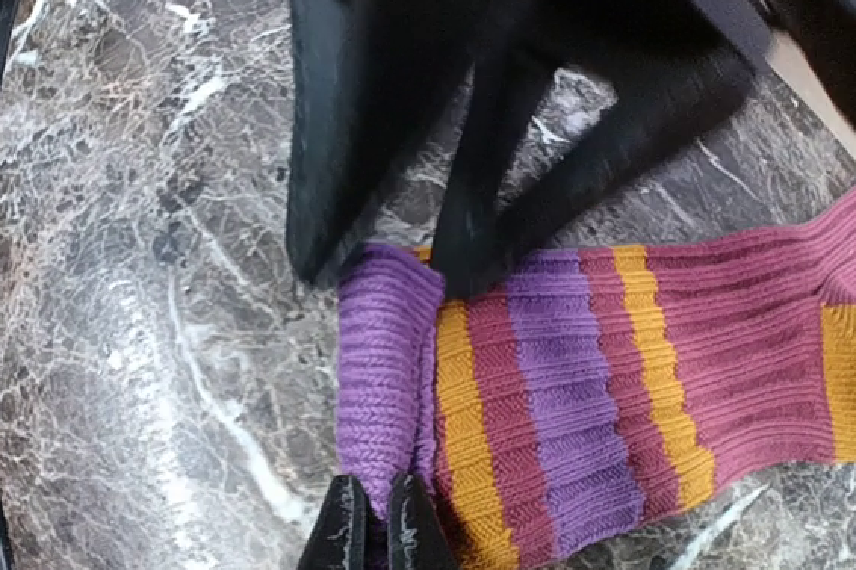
[request] Which way should you move, and how far in each direction, so you point directly at the sock? Round it.
[reply] 4 cm right; 1 cm up
